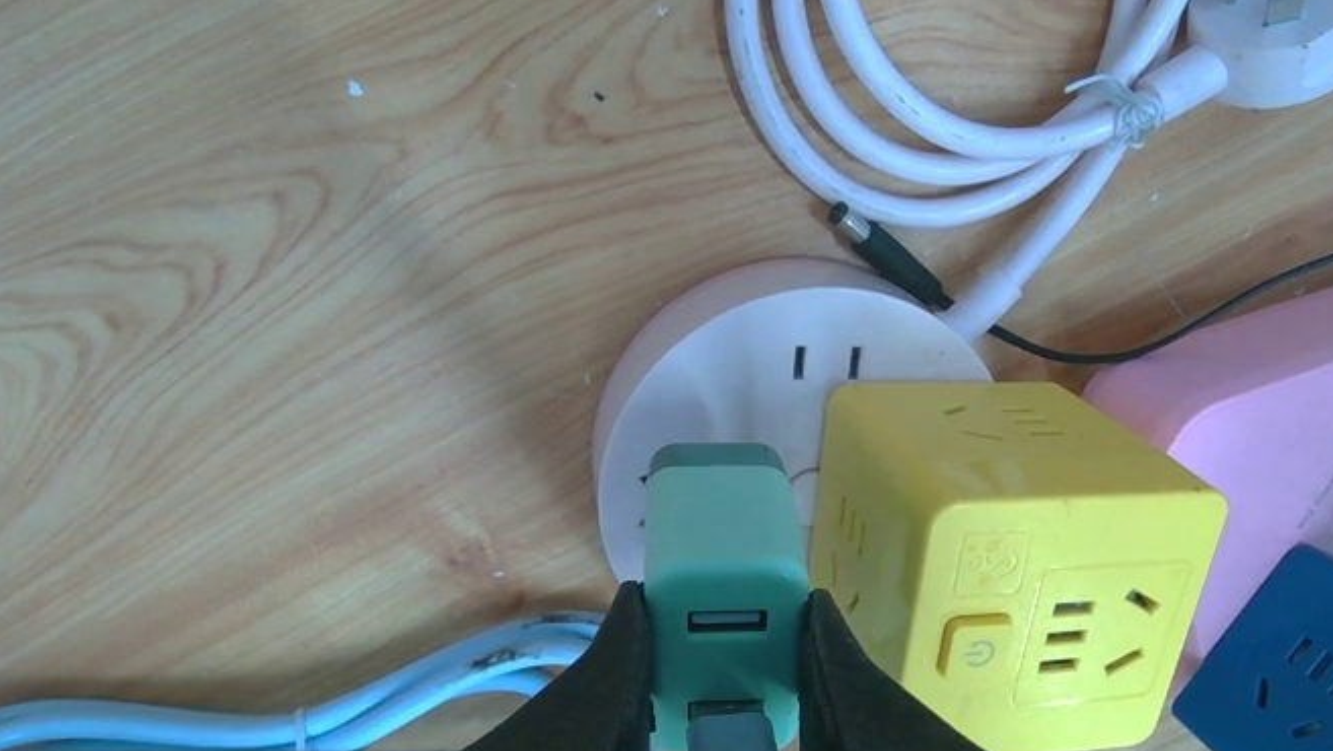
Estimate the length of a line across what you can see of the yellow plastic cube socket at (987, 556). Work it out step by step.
Physical span: about 7.7 cm
Edges: (818, 501), (1190, 624)
Span in pixels = sqrt((1190 - 818)^2 + (624 - 501)^2) = 392 px
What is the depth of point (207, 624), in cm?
22.5
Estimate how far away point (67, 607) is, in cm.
21.6
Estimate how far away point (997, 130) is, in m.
0.192
